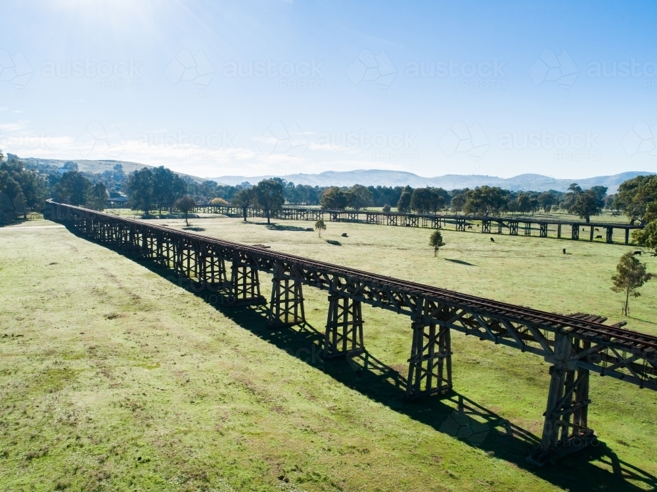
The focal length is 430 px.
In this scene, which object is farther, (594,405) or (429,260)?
(429,260)

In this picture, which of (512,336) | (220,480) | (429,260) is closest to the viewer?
(220,480)

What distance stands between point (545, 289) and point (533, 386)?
21.6 m

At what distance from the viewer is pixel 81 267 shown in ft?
159

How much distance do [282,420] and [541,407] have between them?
11516 mm

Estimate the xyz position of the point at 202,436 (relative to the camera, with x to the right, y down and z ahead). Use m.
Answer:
(-4.74, 7.16, 16.06)

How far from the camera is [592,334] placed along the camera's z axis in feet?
46.8

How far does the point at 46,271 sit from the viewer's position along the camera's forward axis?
45031mm

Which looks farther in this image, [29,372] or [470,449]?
[29,372]

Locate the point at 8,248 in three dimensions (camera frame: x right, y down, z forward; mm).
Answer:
(-45112, 324, 60344)

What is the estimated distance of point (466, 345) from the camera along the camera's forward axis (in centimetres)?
2642

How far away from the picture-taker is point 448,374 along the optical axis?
69.0ft

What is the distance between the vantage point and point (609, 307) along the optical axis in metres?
34.0

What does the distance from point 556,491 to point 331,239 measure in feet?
217

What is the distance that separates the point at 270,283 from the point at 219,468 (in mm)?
28624

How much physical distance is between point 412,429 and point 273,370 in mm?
8162

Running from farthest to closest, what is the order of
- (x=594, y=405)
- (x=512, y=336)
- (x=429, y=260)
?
(x=429, y=260) > (x=594, y=405) > (x=512, y=336)

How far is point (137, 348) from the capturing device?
981 inches

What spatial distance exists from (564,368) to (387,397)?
26.5ft

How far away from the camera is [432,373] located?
67.5 feet

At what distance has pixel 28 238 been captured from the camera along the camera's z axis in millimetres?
72250

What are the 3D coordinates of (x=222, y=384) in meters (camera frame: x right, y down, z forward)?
(-5.10, 6.68, 20.61)

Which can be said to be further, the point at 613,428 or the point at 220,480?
the point at 613,428
